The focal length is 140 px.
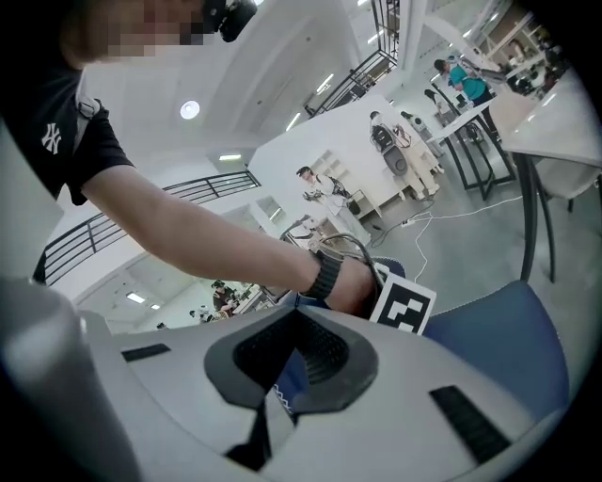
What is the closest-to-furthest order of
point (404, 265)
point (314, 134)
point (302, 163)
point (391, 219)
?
point (404, 265)
point (391, 219)
point (314, 134)
point (302, 163)

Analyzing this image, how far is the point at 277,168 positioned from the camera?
4.101m

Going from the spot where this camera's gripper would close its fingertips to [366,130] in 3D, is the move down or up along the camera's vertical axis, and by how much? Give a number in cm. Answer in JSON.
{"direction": "up", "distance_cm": 246.6}

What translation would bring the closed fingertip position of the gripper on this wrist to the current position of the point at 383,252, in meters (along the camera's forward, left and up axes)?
(1.566, -1.100, -0.148)

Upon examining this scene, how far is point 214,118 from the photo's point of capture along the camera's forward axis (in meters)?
4.048

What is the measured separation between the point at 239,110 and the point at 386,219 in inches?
265.83

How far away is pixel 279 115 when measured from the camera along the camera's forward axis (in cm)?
606.9

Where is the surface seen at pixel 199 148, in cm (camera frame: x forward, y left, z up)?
(372.9, 331.3, 298.5)

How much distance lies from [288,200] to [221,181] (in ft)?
7.153

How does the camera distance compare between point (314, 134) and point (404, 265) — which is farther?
point (314, 134)

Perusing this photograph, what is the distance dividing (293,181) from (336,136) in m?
1.700

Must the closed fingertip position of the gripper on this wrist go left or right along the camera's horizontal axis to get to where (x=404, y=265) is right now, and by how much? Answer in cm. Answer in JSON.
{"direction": "right", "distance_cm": 103.6}

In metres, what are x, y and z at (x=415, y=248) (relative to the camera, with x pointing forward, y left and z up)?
(1.230, -1.209, -0.112)

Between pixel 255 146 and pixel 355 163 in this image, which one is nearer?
pixel 355 163

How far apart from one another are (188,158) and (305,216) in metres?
4.218

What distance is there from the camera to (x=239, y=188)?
170.65 inches

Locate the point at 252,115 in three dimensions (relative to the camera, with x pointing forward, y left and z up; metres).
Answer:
(5.112, 2.097, 5.544)

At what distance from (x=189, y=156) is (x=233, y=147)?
1.864 metres

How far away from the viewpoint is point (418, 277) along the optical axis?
932 millimetres

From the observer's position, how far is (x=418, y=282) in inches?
35.06

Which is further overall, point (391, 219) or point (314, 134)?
point (314, 134)

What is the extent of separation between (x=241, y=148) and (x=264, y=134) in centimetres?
251.0

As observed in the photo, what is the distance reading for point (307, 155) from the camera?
11.387 ft

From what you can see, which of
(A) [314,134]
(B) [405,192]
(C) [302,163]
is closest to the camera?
(B) [405,192]

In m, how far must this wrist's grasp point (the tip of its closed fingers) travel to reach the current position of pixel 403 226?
2.239

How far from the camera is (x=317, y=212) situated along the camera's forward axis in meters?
4.084

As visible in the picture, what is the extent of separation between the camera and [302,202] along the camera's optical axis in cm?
419.8
